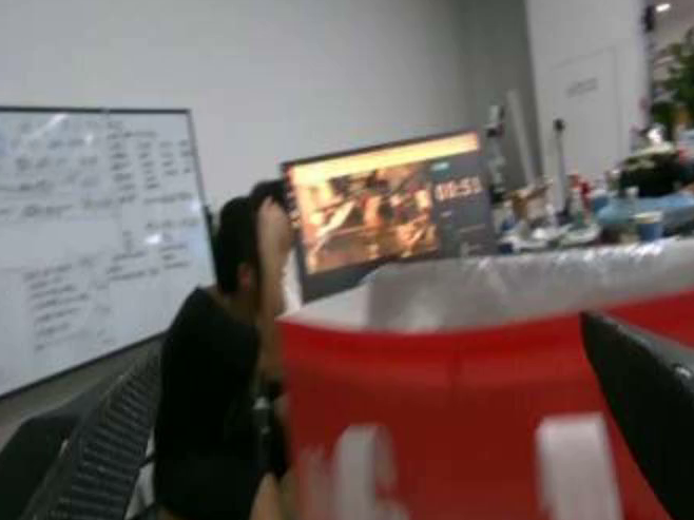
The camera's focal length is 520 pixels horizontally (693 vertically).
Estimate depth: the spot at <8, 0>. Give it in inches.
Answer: About 90.4 in.
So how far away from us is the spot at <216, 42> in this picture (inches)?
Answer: About 129.2 in.
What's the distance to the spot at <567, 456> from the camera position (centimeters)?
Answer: About 21.2 cm.
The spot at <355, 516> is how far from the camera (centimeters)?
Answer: About 27.2 cm.
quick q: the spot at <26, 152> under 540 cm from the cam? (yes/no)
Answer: Yes.
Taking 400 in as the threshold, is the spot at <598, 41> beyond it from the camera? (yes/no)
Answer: No.
